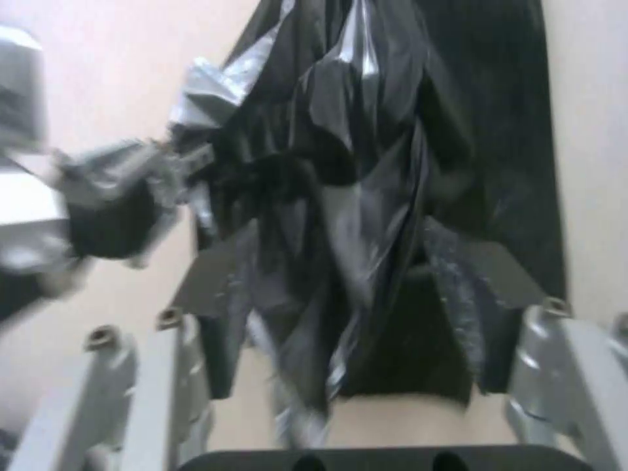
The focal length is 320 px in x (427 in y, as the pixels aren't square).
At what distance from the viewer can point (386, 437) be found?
0.439 m

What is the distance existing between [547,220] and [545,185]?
2.5 cm

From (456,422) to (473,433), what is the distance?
0.068 feet

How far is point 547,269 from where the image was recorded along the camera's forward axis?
30.0 cm

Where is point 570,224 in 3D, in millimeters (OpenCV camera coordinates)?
(242, -8, 298)

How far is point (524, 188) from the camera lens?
0.282m

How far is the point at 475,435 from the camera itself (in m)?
0.393

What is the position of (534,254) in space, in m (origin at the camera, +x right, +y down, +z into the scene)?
(0.204, 0.014, 0.293)

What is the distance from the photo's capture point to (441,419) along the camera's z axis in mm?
406

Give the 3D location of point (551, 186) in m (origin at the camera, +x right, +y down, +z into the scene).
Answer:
(0.217, -0.033, 0.289)

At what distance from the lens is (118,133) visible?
35.7cm

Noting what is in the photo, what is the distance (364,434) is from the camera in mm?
451

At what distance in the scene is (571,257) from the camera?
0.307 m

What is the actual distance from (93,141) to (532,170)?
461mm

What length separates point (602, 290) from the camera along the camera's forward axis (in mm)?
305
